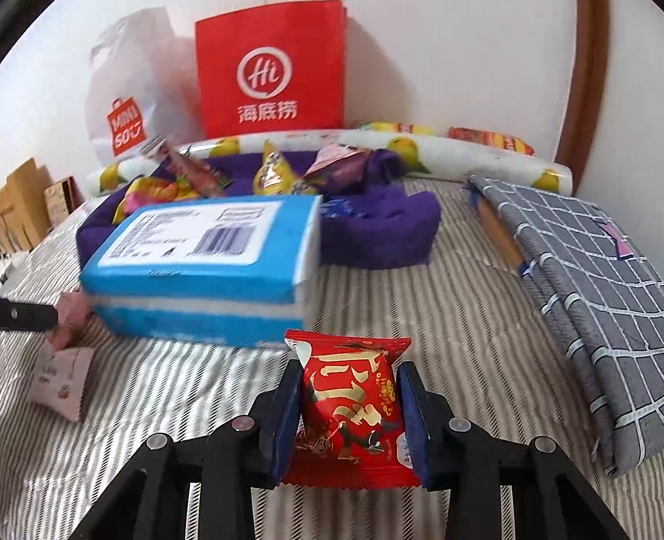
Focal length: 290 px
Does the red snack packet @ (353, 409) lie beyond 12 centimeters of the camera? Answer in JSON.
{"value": false}
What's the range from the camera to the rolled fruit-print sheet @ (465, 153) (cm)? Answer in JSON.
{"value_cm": 35.9}
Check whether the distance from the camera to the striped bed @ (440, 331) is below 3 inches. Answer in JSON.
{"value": false}
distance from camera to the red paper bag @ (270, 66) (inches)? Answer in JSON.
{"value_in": 13.7}
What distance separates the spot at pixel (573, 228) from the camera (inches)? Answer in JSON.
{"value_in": 9.4}
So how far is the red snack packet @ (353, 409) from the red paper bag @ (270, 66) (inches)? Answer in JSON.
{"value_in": 17.5}
